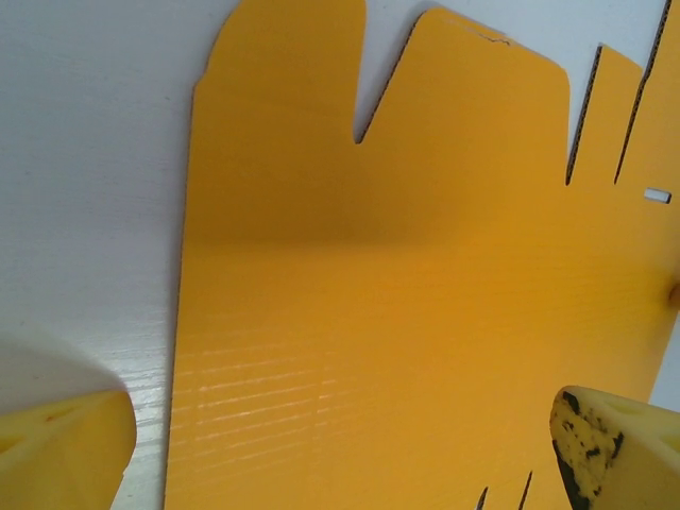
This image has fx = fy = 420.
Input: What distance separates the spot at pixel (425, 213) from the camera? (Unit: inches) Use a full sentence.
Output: From where the picture was taken, the spot at pixel (425, 213) is about 5.0in away.
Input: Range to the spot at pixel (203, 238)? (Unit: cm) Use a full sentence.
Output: The estimated depth of the spot at pixel (203, 238) from the camera is 9.1cm.
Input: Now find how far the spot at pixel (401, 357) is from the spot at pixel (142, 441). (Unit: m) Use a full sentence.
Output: The 3D distance between the spot at pixel (142, 441) and the spot at pixel (401, 357) comes to 0.078m.
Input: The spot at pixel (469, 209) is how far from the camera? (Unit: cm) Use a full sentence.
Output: From the lens, the spot at pixel (469, 209) is about 13.6cm away.
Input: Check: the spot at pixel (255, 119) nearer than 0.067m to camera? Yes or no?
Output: no
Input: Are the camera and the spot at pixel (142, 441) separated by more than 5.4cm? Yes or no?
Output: yes
